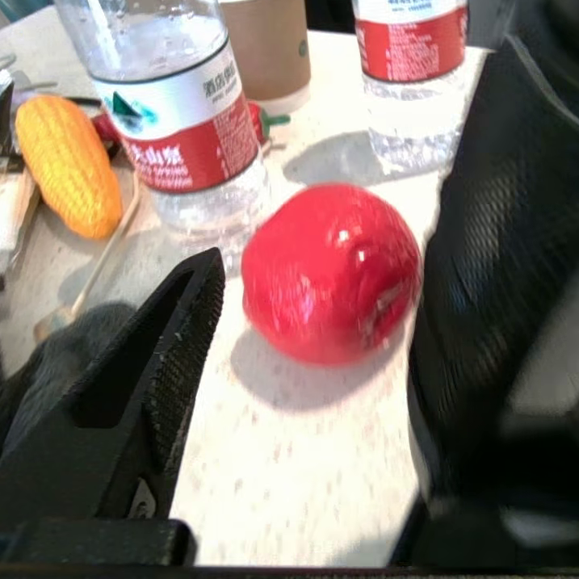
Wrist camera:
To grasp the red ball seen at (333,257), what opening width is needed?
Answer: 7.7 cm
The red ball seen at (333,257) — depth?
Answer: 20.9 cm
